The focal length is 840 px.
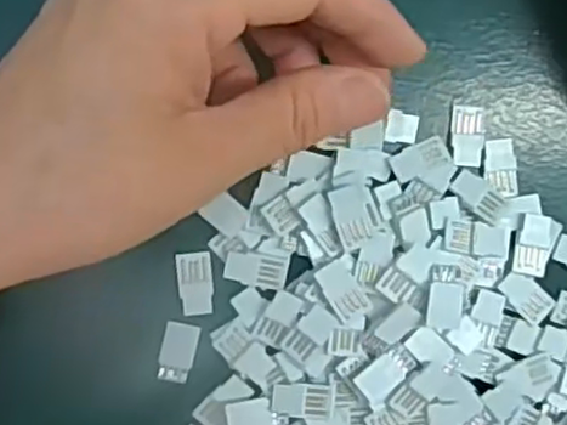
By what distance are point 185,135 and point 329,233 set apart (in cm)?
8.2

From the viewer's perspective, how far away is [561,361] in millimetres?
290

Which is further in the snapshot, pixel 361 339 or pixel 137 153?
pixel 361 339

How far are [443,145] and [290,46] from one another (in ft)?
0.218

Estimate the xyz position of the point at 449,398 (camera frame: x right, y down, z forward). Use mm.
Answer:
(56, 63, 282)

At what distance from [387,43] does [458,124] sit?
62 millimetres

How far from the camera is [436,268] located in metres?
0.273

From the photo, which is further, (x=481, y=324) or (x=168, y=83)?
(x=481, y=324)

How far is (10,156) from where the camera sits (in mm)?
195

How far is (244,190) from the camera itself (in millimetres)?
279

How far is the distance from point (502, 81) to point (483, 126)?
0.057 feet

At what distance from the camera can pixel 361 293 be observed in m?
0.274

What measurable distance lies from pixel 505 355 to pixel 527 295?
0.022 metres

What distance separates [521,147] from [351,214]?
67mm

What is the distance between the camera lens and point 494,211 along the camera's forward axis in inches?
11.04

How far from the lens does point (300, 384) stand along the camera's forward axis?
0.924 feet

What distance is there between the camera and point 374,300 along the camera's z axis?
0.900 feet

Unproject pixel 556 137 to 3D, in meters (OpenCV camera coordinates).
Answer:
(0.095, -0.026, 0.288)

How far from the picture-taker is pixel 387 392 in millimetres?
278

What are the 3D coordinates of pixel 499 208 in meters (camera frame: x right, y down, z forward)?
(0.073, -0.001, 0.281)
